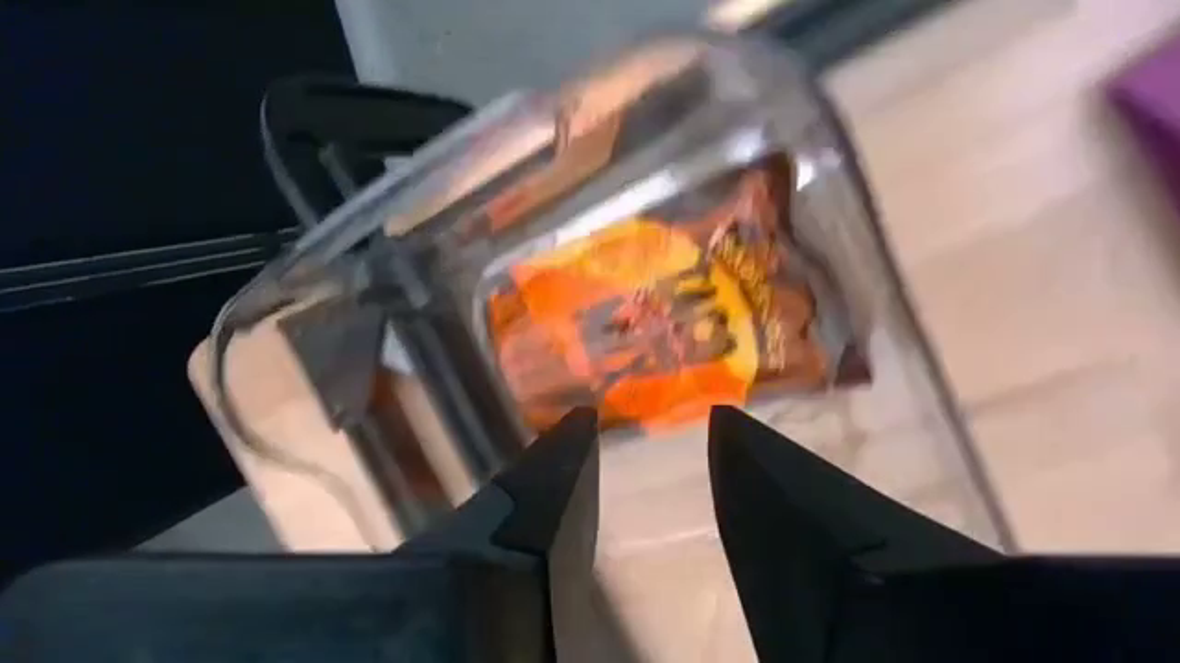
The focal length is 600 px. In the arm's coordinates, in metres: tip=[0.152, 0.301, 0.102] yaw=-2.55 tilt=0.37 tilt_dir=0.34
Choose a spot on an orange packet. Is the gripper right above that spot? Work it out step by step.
Orange packet: pixel (644, 332)
Going straight down, the gripper lands at: (730, 326)
Offset right in the image ≈ -0.028 m
Offset up in the image ≈ -0.004 m
Image right, in the arm's axes = (cos(yaw), sin(yaw)) = (cos(-2.55), sin(-2.55)) = (-0.830, -0.558)
Image up, in the arm's axes = (-sin(yaw), cos(yaw)) = (0.558, -0.830)
Move = offset right × image right + offset up × image up = -0.028 × (-0.830, -0.558) + (-0.004) × (0.558, -0.830) = (0.021, 0.019) m
Goal = tip + move = (0.152, 0.301) + (0.021, 0.019) = (0.173, 0.320) m
Length of the move = √(0.021² + 0.019²) = 0.028 m
Lined up (within 0.02 m)? 0.028 ≥ 0.02, so no
